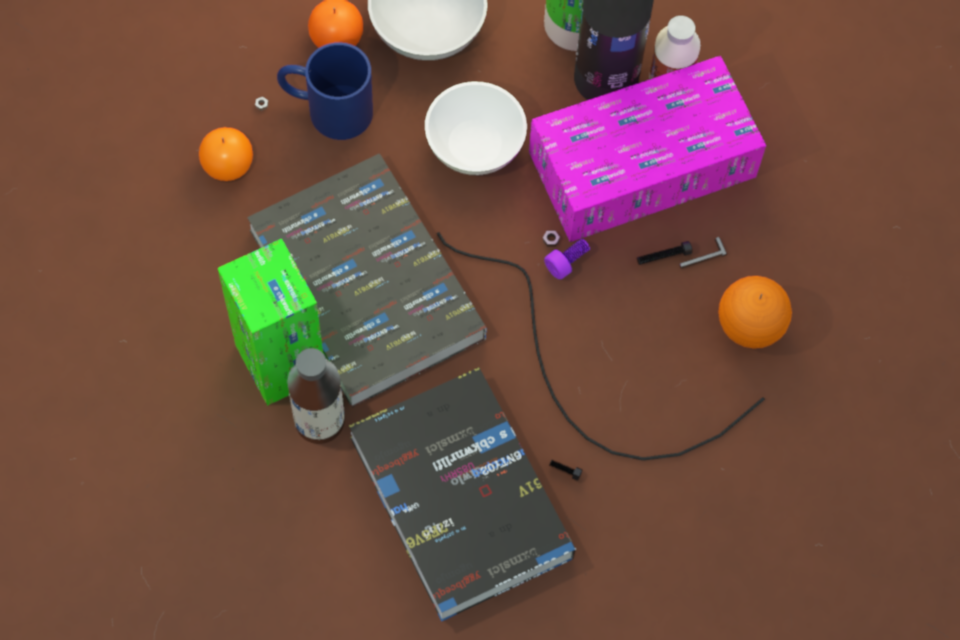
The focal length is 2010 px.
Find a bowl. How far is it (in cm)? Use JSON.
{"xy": [475, 128], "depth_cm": 230.5}
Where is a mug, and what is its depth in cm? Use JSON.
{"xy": [335, 90], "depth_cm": 232.1}
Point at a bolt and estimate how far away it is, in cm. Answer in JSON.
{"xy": [564, 259], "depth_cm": 221.3}
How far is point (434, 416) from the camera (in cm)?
213.0
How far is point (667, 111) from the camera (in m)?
2.24
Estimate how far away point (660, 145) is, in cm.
221.9
